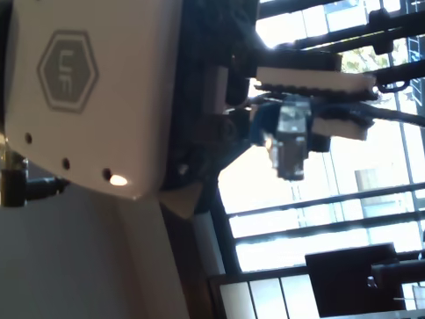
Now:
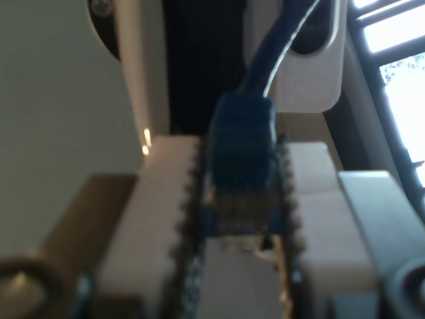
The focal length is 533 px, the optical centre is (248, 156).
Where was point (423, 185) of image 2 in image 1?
[234, 236]
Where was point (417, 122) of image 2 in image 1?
[232, 177]
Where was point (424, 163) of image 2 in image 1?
[236, 215]
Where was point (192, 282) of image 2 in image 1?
on the gripper
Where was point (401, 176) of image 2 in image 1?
[215, 226]
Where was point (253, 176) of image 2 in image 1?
moved
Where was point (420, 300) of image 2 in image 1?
on the gripper
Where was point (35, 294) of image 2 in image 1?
on the gripper
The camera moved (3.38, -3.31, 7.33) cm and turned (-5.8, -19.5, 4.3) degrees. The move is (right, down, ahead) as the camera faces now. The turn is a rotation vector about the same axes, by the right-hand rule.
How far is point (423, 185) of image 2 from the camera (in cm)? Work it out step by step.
In image 1: (234, 236)
Lens distortion: small
Without the rotation = (234, 236) rotated by (5.8, 19.5, -4.3) degrees = (425, 178)
Shift in y = 178 - 185 = -7 px, too small to triangulate
Estimated depth ≈ 253.1 cm
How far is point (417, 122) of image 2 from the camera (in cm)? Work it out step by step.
In image 1: (232, 177)
Lens distortion: small
Without the rotation = (232, 177) rotated by (5.8, 19.5, -4.3) degrees = (419, 116)
Shift in y = 116 - 122 = -6 px, too small to triangulate
Estimated depth ≈ 250.2 cm
